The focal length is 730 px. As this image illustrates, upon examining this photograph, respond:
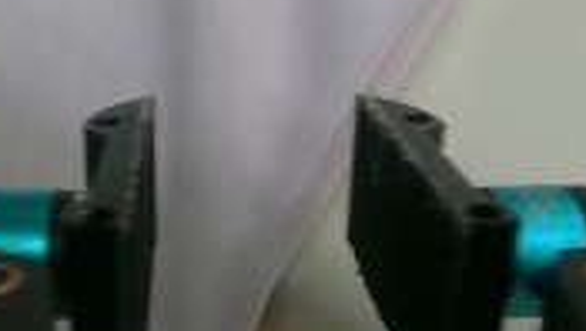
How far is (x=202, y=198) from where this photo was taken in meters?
0.123

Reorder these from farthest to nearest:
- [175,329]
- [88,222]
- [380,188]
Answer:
[175,329], [380,188], [88,222]

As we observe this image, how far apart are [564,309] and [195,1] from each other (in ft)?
0.319

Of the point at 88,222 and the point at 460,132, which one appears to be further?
the point at 460,132

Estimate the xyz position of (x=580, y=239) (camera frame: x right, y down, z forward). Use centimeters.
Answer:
(2.9, 0.7, 8.0)

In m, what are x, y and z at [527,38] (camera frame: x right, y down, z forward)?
(0.044, -0.025, 0.147)

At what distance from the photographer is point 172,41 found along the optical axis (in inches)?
5.49

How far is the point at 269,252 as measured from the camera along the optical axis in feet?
0.383

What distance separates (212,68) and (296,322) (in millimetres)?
48

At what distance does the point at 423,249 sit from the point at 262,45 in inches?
2.63

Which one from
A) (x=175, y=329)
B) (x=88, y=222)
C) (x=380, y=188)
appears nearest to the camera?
(x=88, y=222)

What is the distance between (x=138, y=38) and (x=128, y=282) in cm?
7.8

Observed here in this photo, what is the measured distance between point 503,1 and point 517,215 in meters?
0.088

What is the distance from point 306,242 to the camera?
0.122 metres

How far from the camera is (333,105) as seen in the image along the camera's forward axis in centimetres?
12.6

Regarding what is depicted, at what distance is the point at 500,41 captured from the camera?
0.481 ft

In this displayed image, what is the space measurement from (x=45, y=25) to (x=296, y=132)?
0.197ft

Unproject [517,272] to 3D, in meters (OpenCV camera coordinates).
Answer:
(0.022, 0.011, 0.077)

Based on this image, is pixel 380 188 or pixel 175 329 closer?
pixel 380 188

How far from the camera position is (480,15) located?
150 millimetres

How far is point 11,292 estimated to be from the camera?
0.065 meters

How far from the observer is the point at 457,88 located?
0.141m
